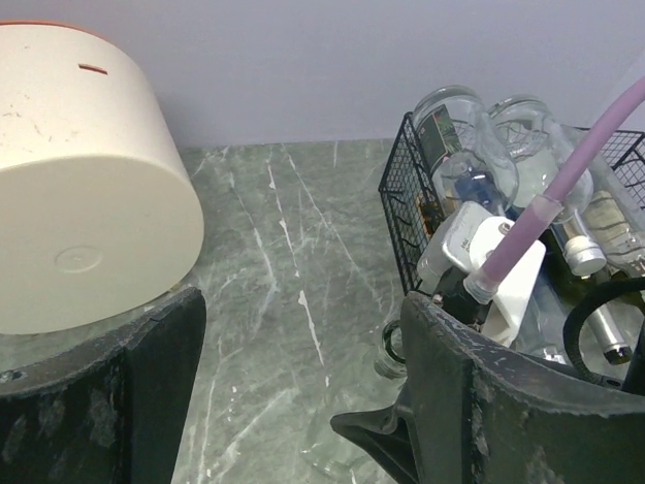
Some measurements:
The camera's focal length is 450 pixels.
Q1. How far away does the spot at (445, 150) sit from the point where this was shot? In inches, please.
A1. 19.1 inches from the camera.

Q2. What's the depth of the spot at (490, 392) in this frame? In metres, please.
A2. 0.076 metres from the camera.

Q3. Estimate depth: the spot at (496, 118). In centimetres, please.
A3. Maybe 55.1 centimetres.

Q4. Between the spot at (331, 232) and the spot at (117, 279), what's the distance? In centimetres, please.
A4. approx 29.0 centimetres

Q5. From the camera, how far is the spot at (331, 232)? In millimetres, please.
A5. Approximately 621 millimetres.

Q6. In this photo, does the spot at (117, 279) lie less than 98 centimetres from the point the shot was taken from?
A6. yes

